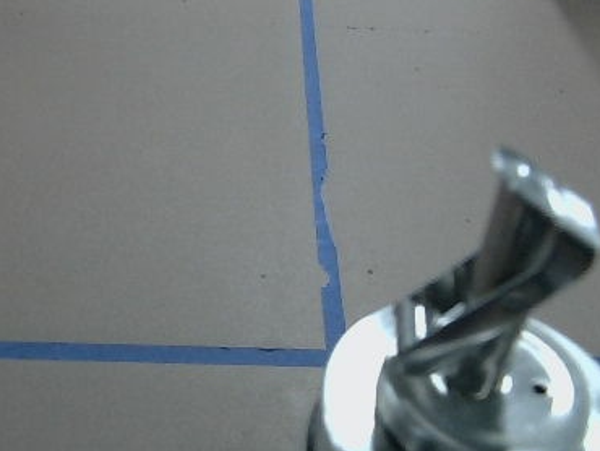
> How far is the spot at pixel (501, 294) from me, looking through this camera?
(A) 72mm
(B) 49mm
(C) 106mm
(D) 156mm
C
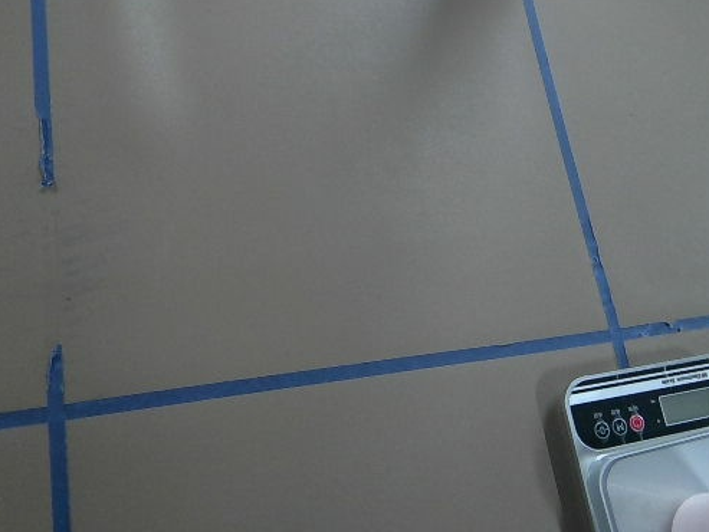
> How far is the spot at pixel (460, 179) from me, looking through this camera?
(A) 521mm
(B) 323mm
A
